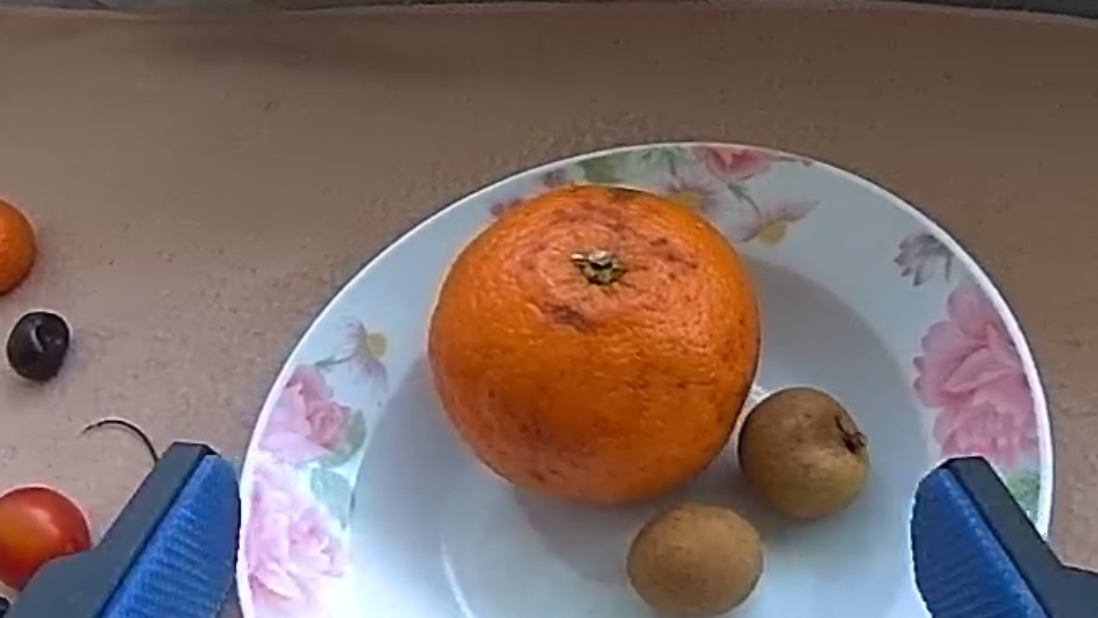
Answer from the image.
the large orange at pixel (x=592, y=348) how wide
Roughly 69 mm

Quick one: depth of the small cherry tomato at pixel (x=31, y=524)?
Roughly 238 mm

